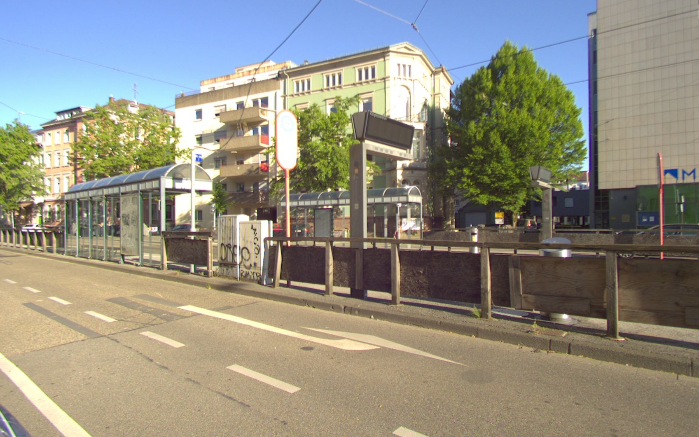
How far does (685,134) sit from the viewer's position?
31.4 m

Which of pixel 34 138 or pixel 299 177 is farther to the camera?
pixel 34 138

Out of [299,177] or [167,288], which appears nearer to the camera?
[167,288]

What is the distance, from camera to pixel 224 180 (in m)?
43.6

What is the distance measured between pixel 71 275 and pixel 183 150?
3590cm

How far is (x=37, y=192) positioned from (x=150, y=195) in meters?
52.9

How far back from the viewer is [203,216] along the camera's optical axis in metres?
44.8

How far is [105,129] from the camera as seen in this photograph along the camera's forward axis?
136ft

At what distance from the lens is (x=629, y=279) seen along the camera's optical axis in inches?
184

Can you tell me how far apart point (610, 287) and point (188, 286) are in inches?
311

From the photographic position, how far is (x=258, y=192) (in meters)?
41.9

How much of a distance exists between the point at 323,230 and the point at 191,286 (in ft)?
46.3

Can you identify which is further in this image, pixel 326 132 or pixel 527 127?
pixel 326 132

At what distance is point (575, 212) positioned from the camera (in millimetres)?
65492

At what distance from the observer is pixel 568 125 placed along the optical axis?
1253 inches

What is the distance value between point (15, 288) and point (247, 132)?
34729 mm

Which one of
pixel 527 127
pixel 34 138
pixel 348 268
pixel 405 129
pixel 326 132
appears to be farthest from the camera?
pixel 34 138

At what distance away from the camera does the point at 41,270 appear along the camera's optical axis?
12730 millimetres

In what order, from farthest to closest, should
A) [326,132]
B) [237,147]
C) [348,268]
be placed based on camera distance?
[237,147]
[326,132]
[348,268]

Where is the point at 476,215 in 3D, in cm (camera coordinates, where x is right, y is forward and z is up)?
(1546, 5089, 37)

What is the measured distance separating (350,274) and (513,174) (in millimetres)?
25455

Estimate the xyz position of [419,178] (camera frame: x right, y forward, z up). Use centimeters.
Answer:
(589, 3517, 325)

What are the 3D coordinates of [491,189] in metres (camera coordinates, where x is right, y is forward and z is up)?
(12.24, 36.12, 2.43)
